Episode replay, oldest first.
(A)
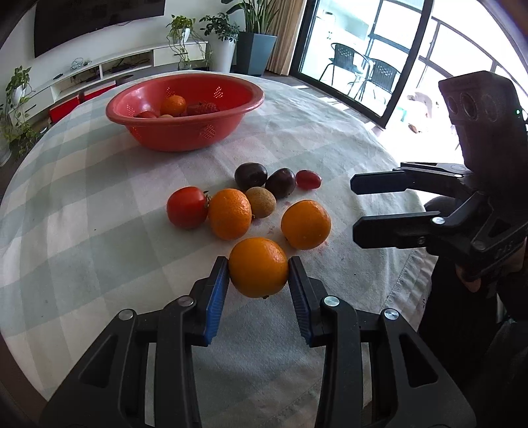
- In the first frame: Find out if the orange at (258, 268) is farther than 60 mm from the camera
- yes
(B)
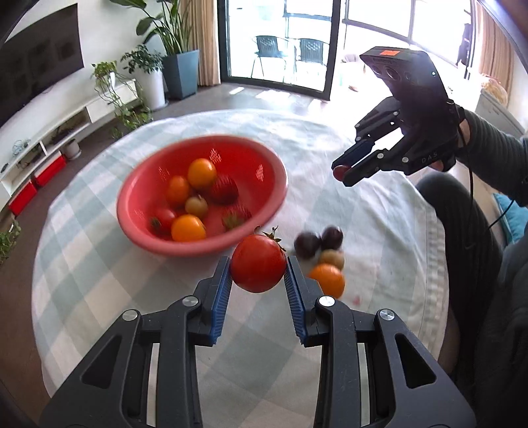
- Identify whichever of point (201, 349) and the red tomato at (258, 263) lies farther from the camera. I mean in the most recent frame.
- Point (201, 349) sits farther back.
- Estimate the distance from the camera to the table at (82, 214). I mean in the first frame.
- Close to 145 mm.
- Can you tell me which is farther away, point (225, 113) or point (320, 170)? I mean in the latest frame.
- Point (225, 113) lies farther out.
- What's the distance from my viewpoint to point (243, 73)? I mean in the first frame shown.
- Roughly 2121 mm.
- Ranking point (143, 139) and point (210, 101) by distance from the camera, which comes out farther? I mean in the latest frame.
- Point (210, 101) sits farther back.
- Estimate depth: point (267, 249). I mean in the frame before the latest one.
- Approximately 113 mm.
